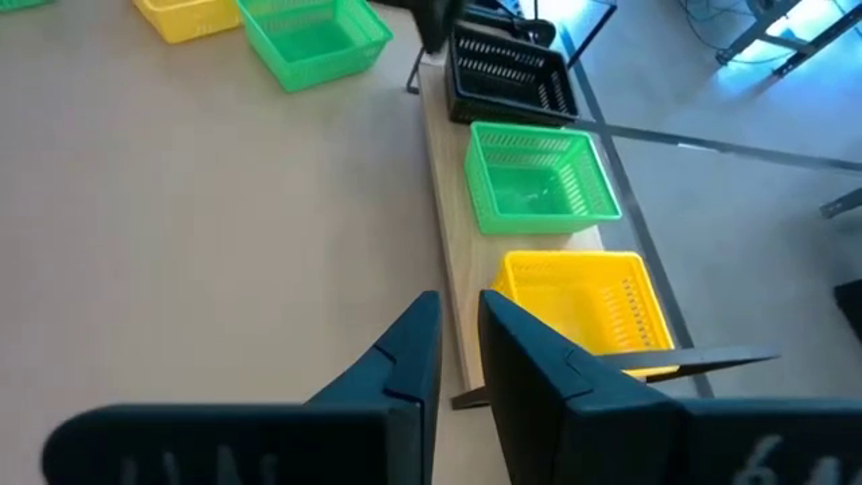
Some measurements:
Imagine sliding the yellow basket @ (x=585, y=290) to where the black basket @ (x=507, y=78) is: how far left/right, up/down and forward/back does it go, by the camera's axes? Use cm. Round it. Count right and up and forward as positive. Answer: (-6, 26, 12)
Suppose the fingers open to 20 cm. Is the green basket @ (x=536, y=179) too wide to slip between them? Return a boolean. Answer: False
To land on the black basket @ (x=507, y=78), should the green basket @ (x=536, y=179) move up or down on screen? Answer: up
